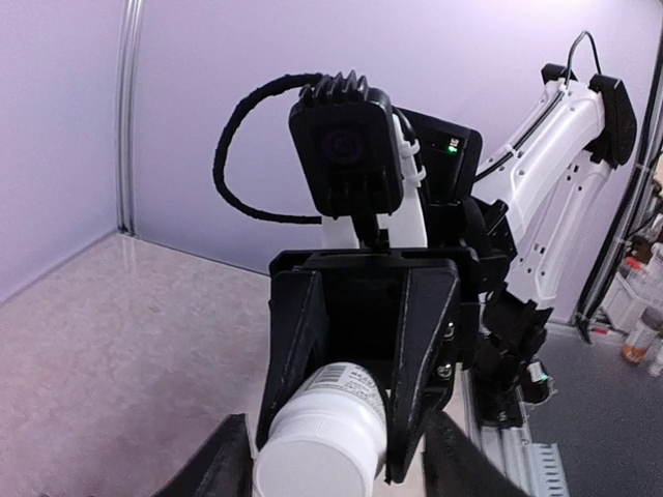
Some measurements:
Is the gap between the camera and the spot at (131, 107) smaller than 400 millimetres? Return a boolean.
=> false
Is the spot at (357, 175) nearer to the point the photo was taken from than the spot at (491, 56)? Return a boolean.
=> true
Checking: how far is the spot at (628, 188) from my camera right now? Answer in mm. A rough figure will do. Number only.
=> 521
Who is nearer to the camera, the spot at (357, 432) or the spot at (179, 413)?
=> spot at (357, 432)
please estimate depth for the spot at (639, 275)
Answer in mm. A rough figure will do. Number only.
=> 633
Measure how far the spot at (491, 56) and the spot at (639, 275) are from each other. Answer in mm. A rough figure will do. Number only.
=> 599
